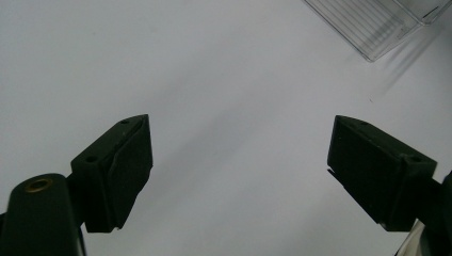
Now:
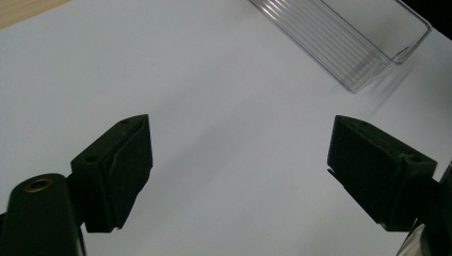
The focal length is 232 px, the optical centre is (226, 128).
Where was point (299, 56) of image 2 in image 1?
[312, 20]
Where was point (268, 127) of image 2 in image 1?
[277, 98]
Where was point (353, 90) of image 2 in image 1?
[371, 58]
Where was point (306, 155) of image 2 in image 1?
[318, 127]
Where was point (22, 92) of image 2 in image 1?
[14, 59]
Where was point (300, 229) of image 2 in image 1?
[310, 204]
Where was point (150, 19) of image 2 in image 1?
out of view
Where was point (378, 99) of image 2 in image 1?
[398, 69]
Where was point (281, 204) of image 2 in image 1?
[291, 178]
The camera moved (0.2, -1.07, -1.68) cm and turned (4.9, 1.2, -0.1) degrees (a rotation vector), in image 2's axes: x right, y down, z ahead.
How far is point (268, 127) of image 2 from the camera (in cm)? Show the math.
In image 1: (277, 98)
Lens distortion: small
Without the rotation = (277, 98) rotated by (-4.9, -1.2, 0.1) degrees = (272, 118)
Parallax in y = 118 − 127 = -9 px, too small to triangulate
Depth ≈ 28.7 cm
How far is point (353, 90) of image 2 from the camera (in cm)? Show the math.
In image 1: (371, 58)
Lens distortion: small
Without the rotation = (371, 58) rotated by (-4.9, -1.2, 0.1) degrees = (361, 80)
Parallax in y = 80 − 90 = -10 px
Pixels from centre = 80 − 128 = -48 px
Depth = (focal length × move down − pixels from centre × move ahead) ÷ parallax = (232 × (-1.07) − (-48) × (-1.68)) ÷ (-10) = (-248.24 − 80.64) ÷ (-10) = -328.88 ÷ (-10) = 32.9 cm
